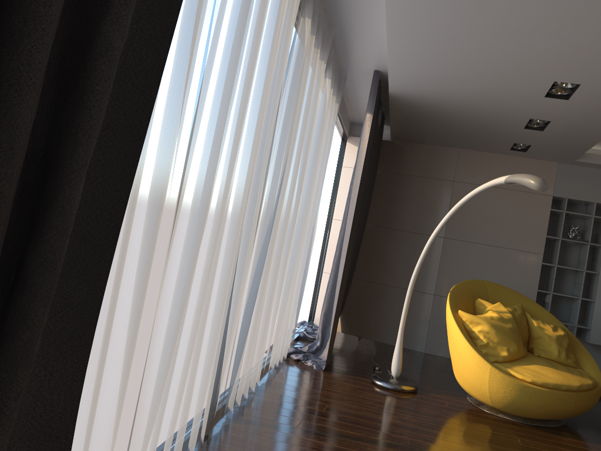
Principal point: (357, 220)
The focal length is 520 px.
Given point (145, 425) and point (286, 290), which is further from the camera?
point (286, 290)

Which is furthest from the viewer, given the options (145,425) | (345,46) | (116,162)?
(345,46)

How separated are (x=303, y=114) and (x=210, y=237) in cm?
162

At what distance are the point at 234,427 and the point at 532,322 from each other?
2.84m

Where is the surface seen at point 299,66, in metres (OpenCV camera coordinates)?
(-0.35, -0.92, 3.08)

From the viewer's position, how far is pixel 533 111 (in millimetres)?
4394

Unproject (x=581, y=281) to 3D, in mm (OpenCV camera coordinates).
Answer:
(2603, 711, 5999)

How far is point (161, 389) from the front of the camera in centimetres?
185

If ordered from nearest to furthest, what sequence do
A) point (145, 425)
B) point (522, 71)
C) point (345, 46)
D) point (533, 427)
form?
point (145, 425), point (522, 71), point (533, 427), point (345, 46)

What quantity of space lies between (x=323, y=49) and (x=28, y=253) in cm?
321

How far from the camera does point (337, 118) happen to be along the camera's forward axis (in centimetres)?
574

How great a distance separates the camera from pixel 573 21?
2.78m

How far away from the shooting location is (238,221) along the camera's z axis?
2406 mm

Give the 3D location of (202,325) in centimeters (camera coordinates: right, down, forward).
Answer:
(-67, 46, 223)

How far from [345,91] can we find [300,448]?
12.3ft

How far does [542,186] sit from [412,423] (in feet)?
5.84

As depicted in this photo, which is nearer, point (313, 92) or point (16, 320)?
point (16, 320)

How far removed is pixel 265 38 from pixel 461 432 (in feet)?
9.01

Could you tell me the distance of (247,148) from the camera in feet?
7.91

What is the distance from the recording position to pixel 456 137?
18.9ft

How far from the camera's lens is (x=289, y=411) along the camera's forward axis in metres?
3.25

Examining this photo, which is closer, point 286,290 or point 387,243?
point 286,290

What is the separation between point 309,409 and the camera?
133 inches
